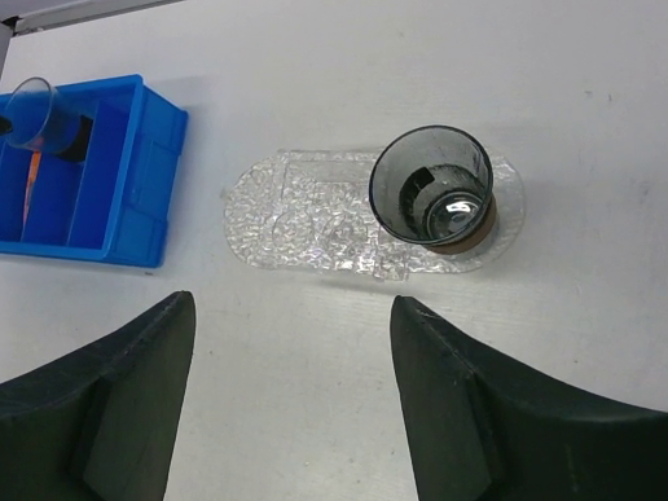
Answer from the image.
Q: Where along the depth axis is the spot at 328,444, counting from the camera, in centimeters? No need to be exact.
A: 45 cm
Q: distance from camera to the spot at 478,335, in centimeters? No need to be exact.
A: 42 cm
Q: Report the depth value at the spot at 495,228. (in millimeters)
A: 427 mm
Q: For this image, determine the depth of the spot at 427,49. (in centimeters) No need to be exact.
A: 48 cm
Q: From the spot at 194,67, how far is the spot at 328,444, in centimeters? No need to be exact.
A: 45 cm
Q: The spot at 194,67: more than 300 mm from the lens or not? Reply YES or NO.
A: YES
